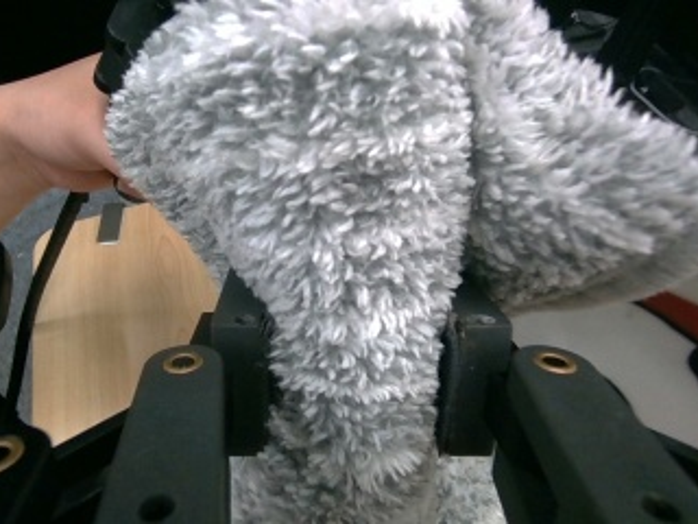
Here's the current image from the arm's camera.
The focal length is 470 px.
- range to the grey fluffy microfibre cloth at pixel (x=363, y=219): 7.5 cm
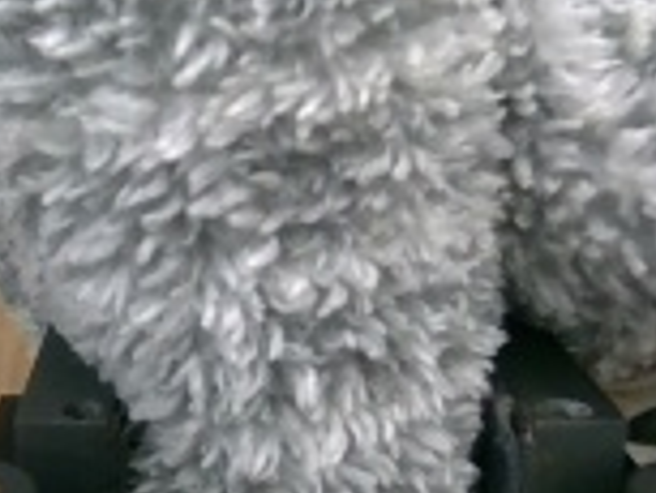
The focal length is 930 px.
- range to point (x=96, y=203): 7.5 cm
